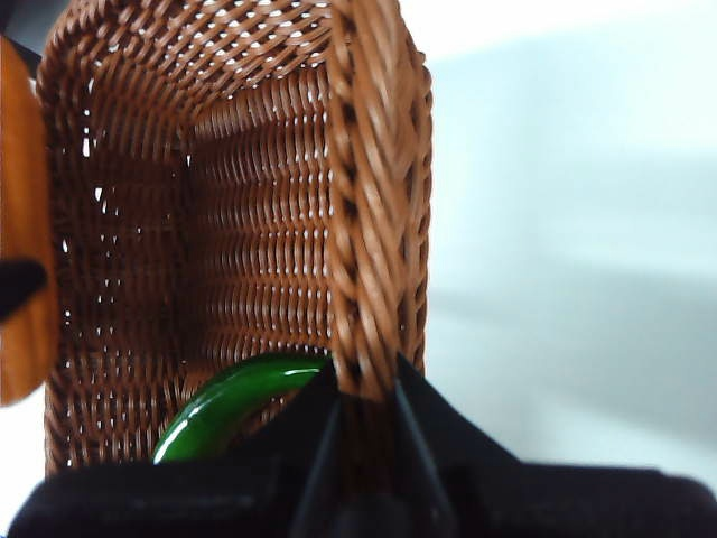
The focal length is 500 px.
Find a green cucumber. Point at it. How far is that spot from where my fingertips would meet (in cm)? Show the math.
Where the fingertips would meet: pixel (371, 388), depth ≈ 12.3 cm
Green cucumber: pixel (230, 405), depth ≈ 18.6 cm
Forward = object depth − fingertip depth = 18.6 − 12.3 = 6.3 cm
Right of the fingertips ≈ -5.1 cm
Down from the fingertips ≈ 2.1 cm
Distance = √(forward² + right² + down²) = √(6.3² + (-5.1)² + 2.1²) = 8.4 cm
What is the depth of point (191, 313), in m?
0.255
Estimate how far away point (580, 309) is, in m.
0.250
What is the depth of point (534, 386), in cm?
25.3
